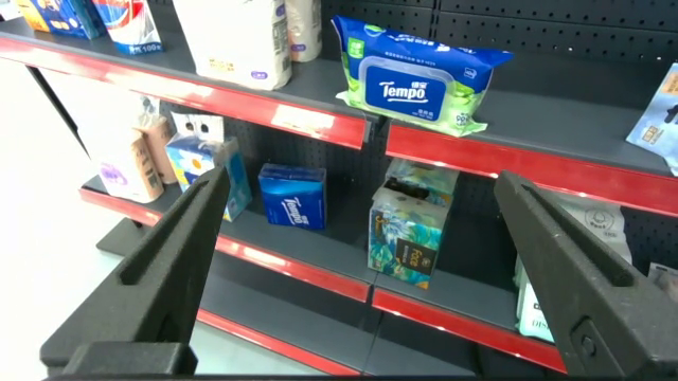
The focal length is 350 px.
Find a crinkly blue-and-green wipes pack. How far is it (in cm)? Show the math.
Position in the image: (417, 73)
Endpoints: (404, 121), (422, 38)
Size in the image = √((422 - 404)² + (121 - 38)²) = 85 px
Physical size ≈ 9.9 cm
Distance from the camera = focal length × physical size / size in the image = 350 × 9.9 / 85 = 40.8 cm
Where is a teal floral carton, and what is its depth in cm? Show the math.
Position in the image: (412, 229)
Endpoints: (370, 223), (441, 242)
Size in the image = √((441 - 370)² + (242 - 223)²) = 73 px
Physical size ≈ 13.4 cm
Distance from the camera = focal length × physical size / size in the image = 350 × 13.4 / 73 = 64.2 cm
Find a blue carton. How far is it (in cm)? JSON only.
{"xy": [293, 196], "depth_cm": 80.0}
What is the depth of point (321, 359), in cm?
104.9
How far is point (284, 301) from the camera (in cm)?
122.1
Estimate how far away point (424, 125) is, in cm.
43.5
